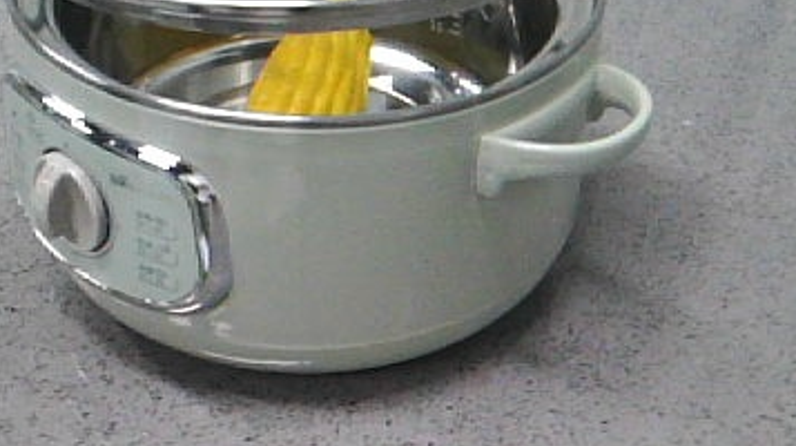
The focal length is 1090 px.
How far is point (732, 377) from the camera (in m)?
0.468
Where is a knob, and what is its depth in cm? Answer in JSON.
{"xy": [68, 210], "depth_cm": 40.5}
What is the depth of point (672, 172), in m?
0.576
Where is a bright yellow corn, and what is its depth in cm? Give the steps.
Pixel: (317, 72)
Endpoints: (261, 72), (369, 72)
Span in pixels = 369 - 261 = 108 px
Real span ≈ 4.6 cm
Distance = focal length · real span / span in pixels = 1090 · 4.6 / 108 = 46.4 cm
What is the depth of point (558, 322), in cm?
49.2
